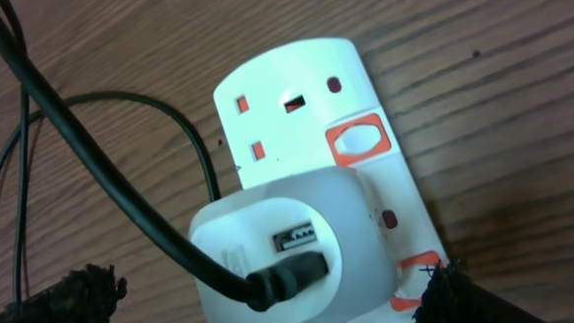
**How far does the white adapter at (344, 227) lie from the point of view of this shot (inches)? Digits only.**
3.5

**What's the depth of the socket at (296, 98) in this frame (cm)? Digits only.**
13.1

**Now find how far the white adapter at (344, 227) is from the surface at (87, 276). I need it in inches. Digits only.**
2.7

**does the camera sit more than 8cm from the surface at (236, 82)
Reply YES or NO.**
YES

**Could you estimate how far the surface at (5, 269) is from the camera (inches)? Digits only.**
9.6

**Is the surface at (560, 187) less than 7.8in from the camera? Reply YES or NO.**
YES

